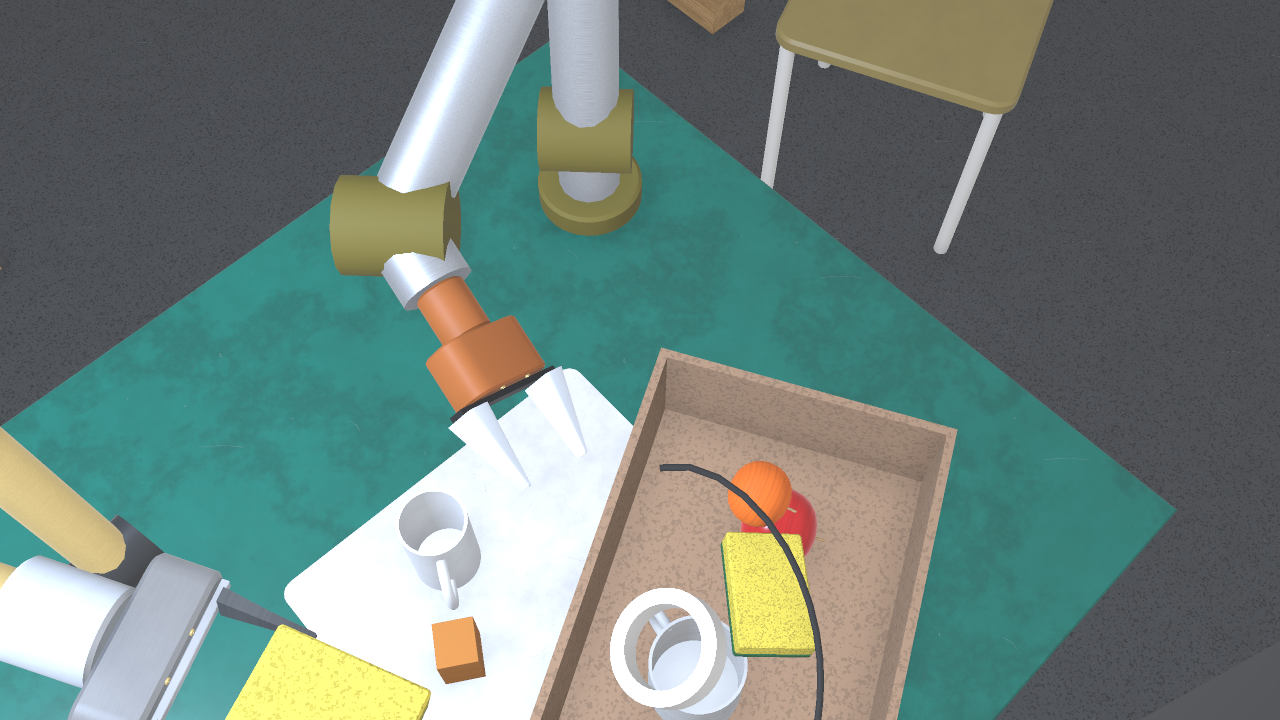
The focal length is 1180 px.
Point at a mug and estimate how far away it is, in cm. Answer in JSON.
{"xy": [435, 532], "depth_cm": 121.6}
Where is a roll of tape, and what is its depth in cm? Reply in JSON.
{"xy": [629, 638], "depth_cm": 107.2}
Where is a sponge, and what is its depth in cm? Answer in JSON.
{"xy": [765, 596], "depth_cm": 107.5}
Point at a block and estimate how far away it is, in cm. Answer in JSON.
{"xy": [458, 650], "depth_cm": 110.3}
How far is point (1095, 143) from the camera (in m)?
2.55
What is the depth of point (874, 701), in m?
1.12
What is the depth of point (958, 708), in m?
1.14
